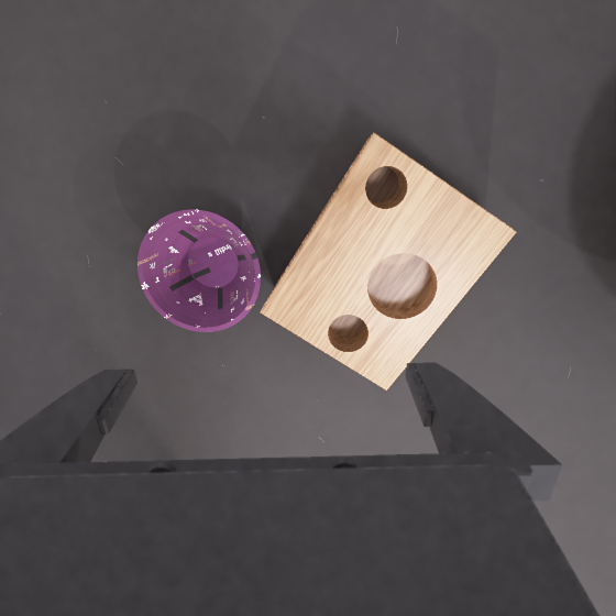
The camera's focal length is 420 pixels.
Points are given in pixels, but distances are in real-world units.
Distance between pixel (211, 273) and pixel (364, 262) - 0.12 m
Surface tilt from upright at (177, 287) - 31 deg
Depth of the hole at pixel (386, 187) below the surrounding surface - 0.04 m
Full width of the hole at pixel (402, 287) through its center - 0.04 m
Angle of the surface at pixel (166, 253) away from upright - 32 deg
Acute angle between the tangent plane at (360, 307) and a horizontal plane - 0 deg
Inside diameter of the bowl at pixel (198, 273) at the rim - 0.08 m
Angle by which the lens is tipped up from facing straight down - 19 deg
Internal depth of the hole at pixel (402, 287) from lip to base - 0.02 m
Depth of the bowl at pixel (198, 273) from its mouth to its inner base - 0.03 m
